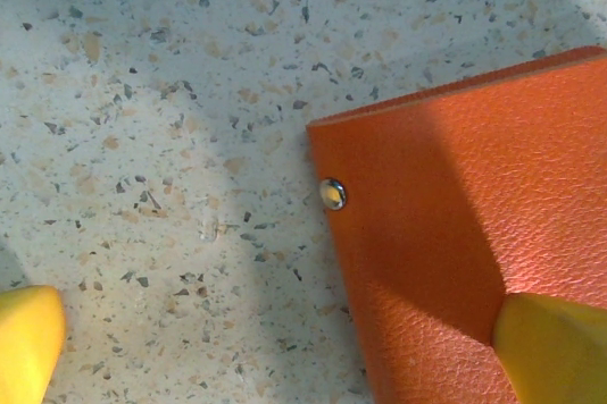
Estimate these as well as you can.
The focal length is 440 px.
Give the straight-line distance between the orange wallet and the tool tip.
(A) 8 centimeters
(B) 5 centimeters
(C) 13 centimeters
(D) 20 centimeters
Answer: B
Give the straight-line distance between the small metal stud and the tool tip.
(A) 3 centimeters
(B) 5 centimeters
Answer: A
